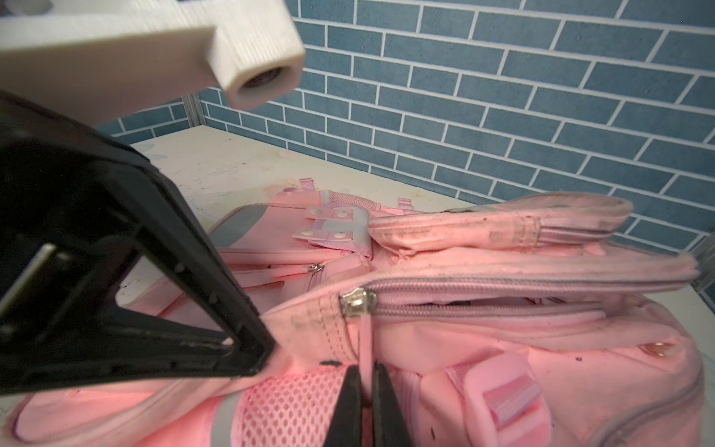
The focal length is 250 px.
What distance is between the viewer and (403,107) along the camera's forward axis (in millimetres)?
526

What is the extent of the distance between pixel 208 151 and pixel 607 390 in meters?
0.738

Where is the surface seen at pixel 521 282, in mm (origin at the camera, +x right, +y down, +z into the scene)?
(74, 22, 117)

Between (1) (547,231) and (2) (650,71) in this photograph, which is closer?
(1) (547,231)

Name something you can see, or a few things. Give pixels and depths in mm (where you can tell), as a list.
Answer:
- metal slider (358,304)
- main zipper (483,305): 133 mm

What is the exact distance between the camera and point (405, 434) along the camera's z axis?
0.209 ft

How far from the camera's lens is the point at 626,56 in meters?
0.364

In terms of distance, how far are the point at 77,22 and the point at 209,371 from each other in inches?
4.16

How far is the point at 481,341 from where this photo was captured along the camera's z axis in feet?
0.416

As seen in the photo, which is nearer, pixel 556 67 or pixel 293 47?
pixel 293 47

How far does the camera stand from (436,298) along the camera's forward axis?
11.9 cm

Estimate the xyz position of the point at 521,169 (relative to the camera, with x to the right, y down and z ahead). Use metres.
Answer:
(0.313, -0.113, 0.491)

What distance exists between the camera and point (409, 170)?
1.924ft

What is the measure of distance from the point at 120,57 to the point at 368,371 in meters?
0.120

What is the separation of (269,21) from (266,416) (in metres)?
0.141

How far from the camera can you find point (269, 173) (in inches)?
21.73

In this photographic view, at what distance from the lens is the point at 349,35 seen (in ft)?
1.632

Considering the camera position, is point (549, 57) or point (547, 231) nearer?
point (547, 231)
